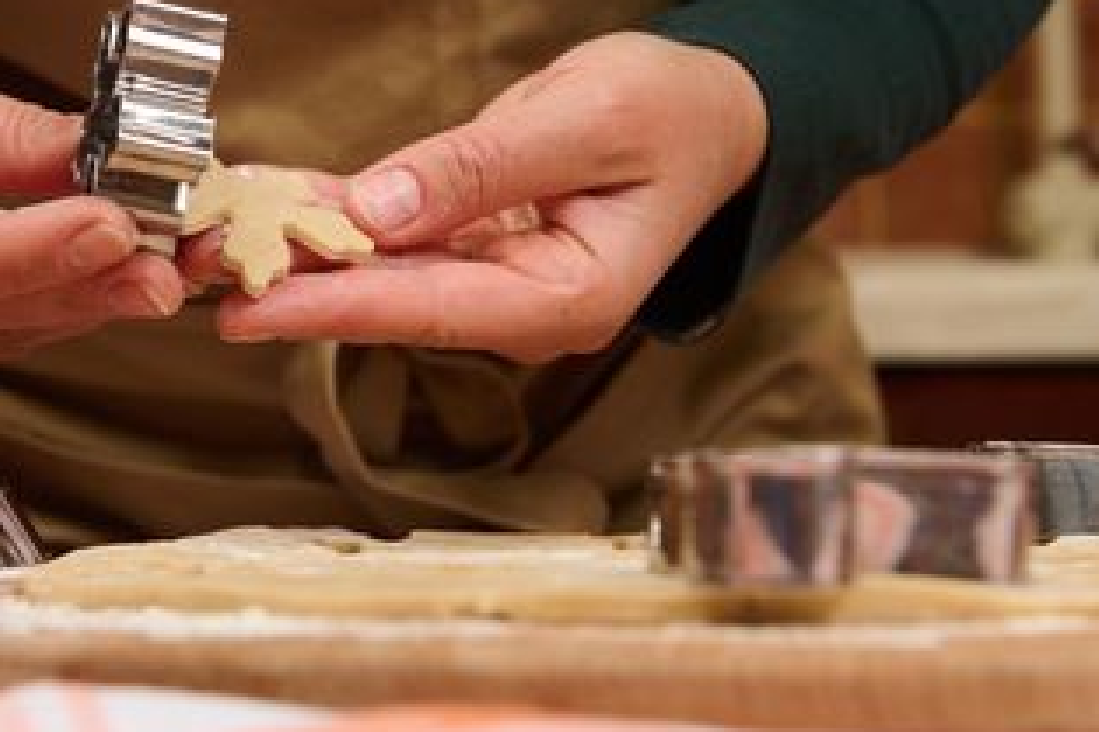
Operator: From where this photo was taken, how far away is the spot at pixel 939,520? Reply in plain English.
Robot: The camera is separated from the spot at pixel 939,520 by 81 centimeters.
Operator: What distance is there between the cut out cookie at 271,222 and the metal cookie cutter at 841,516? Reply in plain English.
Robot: Going straight from the cut out cookie at 271,222 to the metal cookie cutter at 841,516 covers 21 centimeters.
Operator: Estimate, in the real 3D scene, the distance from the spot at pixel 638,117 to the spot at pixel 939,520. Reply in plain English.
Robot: Between the spot at pixel 638,117 and the spot at pixel 939,520, the distance is 21 centimeters.
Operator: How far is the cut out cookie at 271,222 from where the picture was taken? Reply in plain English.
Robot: The depth at the cut out cookie at 271,222 is 95 centimeters.
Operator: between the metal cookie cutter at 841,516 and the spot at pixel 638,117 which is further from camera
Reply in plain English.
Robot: Between the metal cookie cutter at 841,516 and the spot at pixel 638,117, the greater distance from the camera belongs to the spot at pixel 638,117.
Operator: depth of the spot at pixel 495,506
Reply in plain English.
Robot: The image puts the spot at pixel 495,506 at a depth of 113 centimeters.
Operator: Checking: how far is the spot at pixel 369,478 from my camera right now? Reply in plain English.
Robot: The spot at pixel 369,478 sits 110 centimeters from the camera.
